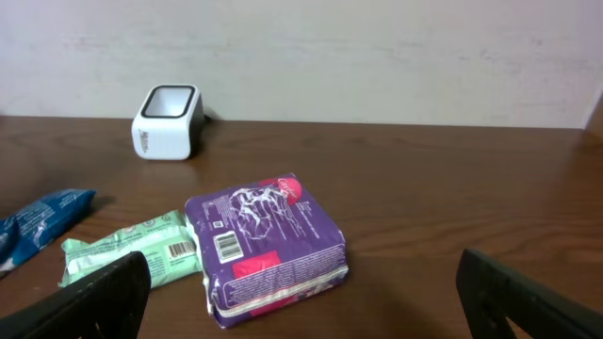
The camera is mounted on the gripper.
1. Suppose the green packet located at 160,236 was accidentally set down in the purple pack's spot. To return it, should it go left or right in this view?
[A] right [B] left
[B]
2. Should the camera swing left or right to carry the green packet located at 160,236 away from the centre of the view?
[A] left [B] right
[B]
